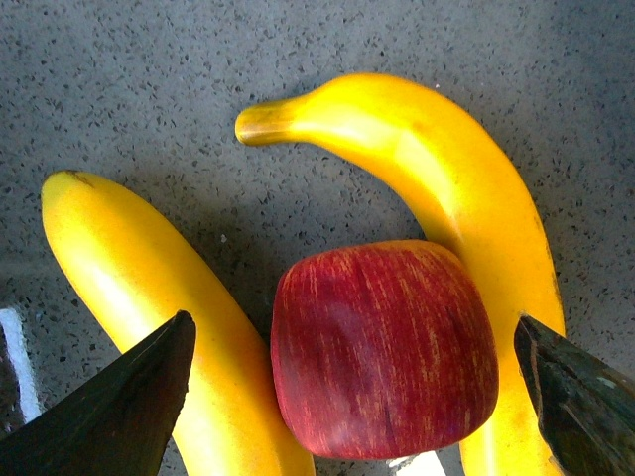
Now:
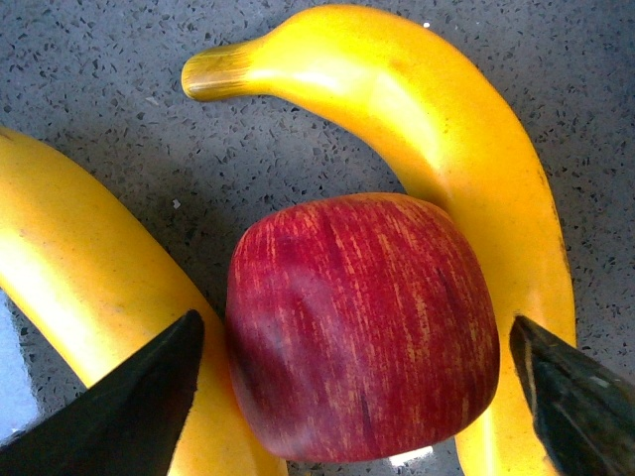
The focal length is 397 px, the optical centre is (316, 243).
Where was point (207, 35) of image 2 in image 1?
[252, 95]
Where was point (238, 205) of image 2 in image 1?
[276, 240]
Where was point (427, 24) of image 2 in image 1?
[438, 85]
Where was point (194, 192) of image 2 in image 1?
[239, 229]
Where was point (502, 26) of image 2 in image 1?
[503, 86]
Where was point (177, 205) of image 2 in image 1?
[224, 240]
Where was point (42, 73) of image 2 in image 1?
[114, 128]
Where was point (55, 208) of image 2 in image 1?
[133, 244]
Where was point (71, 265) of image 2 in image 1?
[148, 292]
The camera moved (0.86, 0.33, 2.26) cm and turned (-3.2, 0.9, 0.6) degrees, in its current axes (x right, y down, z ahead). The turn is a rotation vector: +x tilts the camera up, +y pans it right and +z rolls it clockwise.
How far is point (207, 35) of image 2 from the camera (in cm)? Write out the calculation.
Match in image 1: (252, 95)
Lens distortion: small
With the camera's turn undone = (252, 95) rotated by (3.2, -0.9, -0.6) degrees = (242, 69)
Disparity in x = 242 - 207 = 35 px
Pixels from centre = 242 - 316 = -74 px
Depth = (focal length * move right - pixels from centre * move ahead) / disparity = (397 * 0.86 - (-74) * 2.26) / 35 = (341.42 - (-167.24)) / 35 = 508.66 / 35 = 14.5 cm
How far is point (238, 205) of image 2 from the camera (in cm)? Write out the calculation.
Match in image 1: (276, 240)
Lens distortion: small
With the camera's turn undone = (276, 240) rotated by (3.2, -0.9, -0.6) degrees = (269, 218)
Disparity in x = 269 - 238 = 31 px
Pixels from centre = 269 - 316 = -47 px
Depth = (focal length * move right - pixels from centre * move ahead) / disparity = (397 * 0.86 - (-47) * 2.26) / 31 = (341.42 - (-106.22)) / 31 = 447.64 / 31 = 14.4 cm
